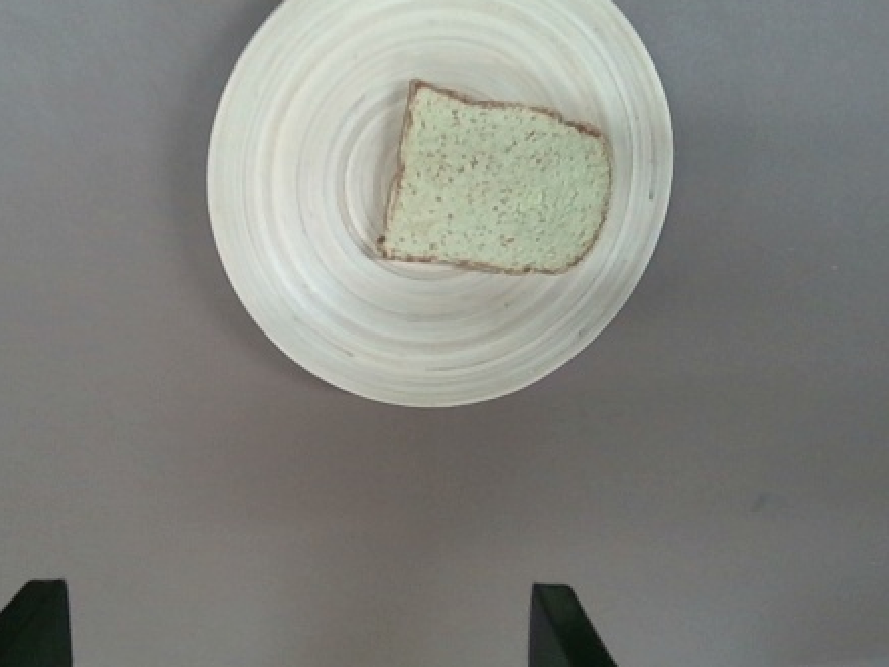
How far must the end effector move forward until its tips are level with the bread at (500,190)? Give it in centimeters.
36.4 cm.
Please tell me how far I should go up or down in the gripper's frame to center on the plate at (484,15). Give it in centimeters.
Up: 23.3 cm.
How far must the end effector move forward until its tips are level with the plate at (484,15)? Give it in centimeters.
34.5 cm.
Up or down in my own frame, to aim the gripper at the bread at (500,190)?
Up.
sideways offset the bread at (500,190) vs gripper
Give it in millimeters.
Right: 110 mm.
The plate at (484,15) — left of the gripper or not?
No.
